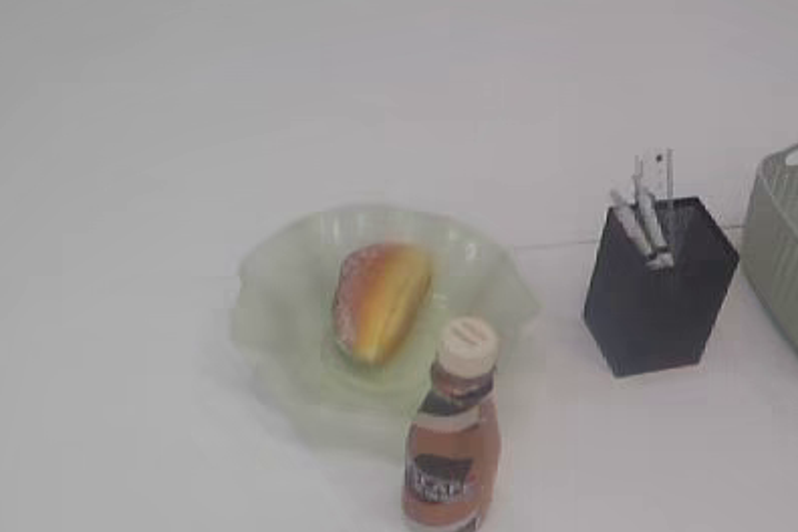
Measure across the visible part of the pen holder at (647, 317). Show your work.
Actual size ≈ 11.2 cm
Edge pixels: (587, 299), (732, 273)
Size in the image = sqrt((732 - 587)^2 + (299 - 273)^2) = 147 px
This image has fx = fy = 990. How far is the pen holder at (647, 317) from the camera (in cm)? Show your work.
Depth = focal length * actual size / size in the image = 990 * 11.2 / 147 = 75.4 cm
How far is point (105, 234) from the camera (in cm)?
80.0
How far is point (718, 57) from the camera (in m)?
1.06
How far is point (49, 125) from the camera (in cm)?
88.5
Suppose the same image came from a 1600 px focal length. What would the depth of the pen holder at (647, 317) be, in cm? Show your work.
Depth = focal length * actual size / size in the image = 1600 * 11.2 / 147 = 121.9 cm
